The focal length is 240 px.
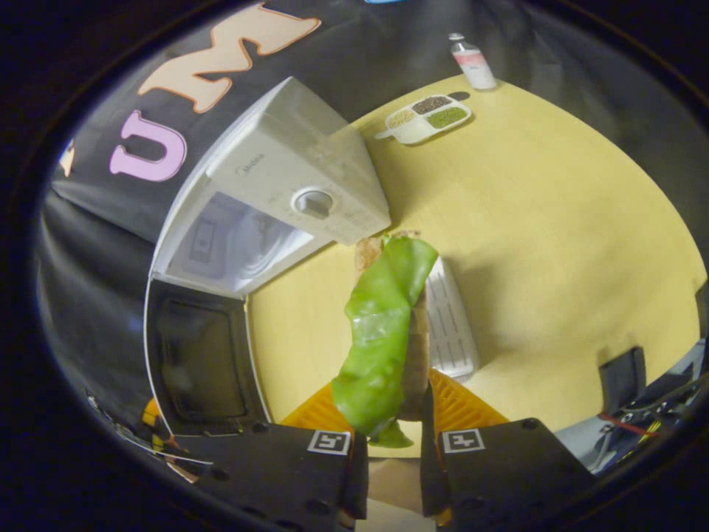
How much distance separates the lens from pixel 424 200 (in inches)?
12.28

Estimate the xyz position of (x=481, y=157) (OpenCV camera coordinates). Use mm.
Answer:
(174, -179, 270)

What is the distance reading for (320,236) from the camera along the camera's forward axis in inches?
14.19

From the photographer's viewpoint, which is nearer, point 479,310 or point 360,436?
point 360,436

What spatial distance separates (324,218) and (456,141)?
25.4 centimetres

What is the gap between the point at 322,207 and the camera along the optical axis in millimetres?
246

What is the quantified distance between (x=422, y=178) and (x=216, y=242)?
1.623ft

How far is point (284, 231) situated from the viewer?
0.424 metres

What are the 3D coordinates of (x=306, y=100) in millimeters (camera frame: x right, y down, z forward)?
(-81, -270, 256)

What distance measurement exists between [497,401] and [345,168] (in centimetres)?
34.2

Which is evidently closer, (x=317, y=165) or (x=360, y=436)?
(x=360, y=436)

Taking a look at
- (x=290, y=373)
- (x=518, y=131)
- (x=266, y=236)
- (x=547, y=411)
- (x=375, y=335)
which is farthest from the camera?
(x=266, y=236)

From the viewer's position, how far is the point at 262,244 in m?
0.462

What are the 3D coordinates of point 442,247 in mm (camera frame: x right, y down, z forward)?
(107, -27, 278)

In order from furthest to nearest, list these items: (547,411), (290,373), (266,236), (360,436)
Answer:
(266,236)
(290,373)
(547,411)
(360,436)

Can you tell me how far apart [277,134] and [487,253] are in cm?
25.5

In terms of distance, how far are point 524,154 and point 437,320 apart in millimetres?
281

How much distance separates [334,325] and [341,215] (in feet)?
0.606

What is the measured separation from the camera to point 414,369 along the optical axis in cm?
11.0

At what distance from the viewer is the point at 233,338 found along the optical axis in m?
0.445

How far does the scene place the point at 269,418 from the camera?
374mm

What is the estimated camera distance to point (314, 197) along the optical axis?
23.3 centimetres

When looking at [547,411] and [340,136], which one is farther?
[340,136]
